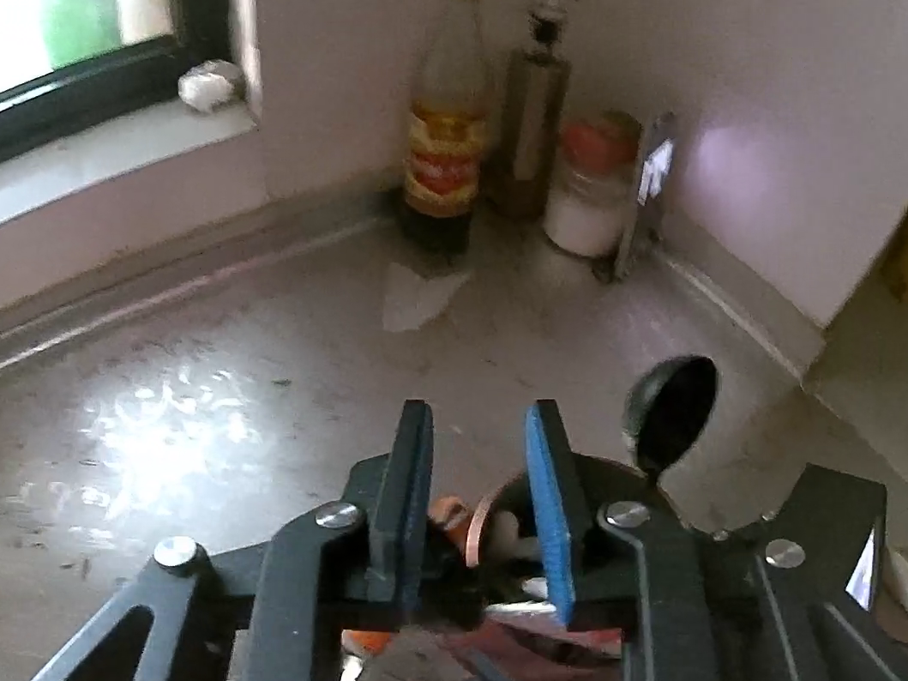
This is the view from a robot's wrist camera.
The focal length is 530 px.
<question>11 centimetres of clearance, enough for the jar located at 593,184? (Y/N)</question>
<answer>Y</answer>
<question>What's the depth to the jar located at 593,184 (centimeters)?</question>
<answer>approx. 44.8 centimetres</answer>
